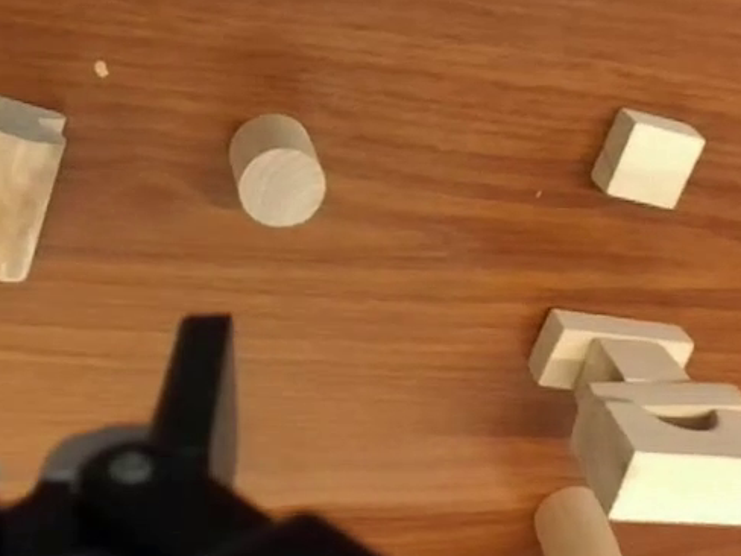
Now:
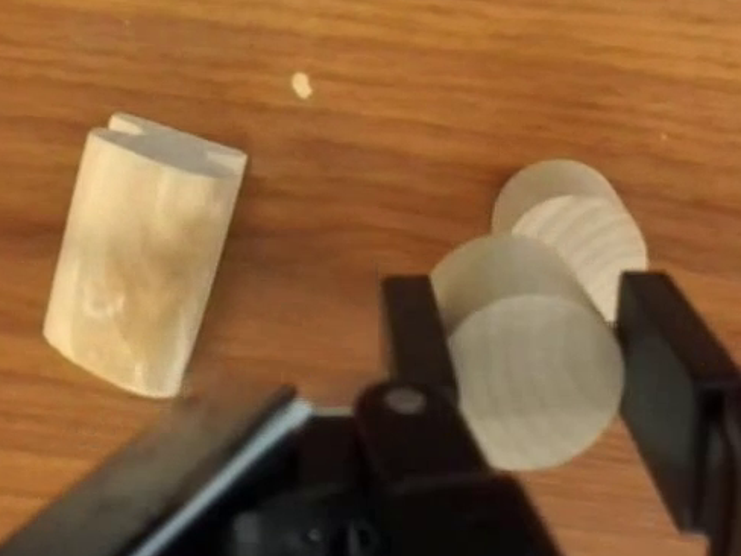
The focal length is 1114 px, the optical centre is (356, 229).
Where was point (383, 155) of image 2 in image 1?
[158, 113]
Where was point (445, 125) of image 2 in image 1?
[199, 93]
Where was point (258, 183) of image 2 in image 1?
[73, 133]
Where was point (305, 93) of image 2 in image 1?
[104, 74]
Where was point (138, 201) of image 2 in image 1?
[1, 161]
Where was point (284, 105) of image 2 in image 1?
[89, 82]
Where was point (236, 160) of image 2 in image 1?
[58, 122]
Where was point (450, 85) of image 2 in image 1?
[202, 68]
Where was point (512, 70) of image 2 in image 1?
[242, 58]
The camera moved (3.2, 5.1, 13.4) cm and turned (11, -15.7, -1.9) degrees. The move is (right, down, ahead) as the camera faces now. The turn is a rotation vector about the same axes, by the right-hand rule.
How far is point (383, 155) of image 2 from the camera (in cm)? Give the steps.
Same point in image 1: (158, 113)
Lens distortion: small
Corrected for the turn = (158, 113) rotated by (-11, 15.7, 1.9) degrees = (467, 328)
Disparity in y = 328 − 155 = 173 px
Pixels from centre = 328 − 229 = 99 px
Depth = (focal length × move down − pixels from centre × move ahead) / disparity = (1114 × 5.1 − 99 × 13.4) / 173 = (5681.4 − 1326.6) / 173 = 4354.8 / 173 = 25.2 cm
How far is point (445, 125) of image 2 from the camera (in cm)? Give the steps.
Same point in image 1: (199, 93)
Lens distortion: small
Corrected for the turn = (199, 93) rotated by (-11, 15.7, 1.9) degrees = (508, 309)
Disparity in y = 309 − 125 = 184 px
Pixels from centre = 309 − 229 = 80 px
Depth = (focal length × move down − pixels from centre × move ahead) / disparity = (1114 × 5.1 − 80 × 13.4) / 184 = (5681.4 − 1072) / 184 = 4609.4 / 184 = 25.1 cm
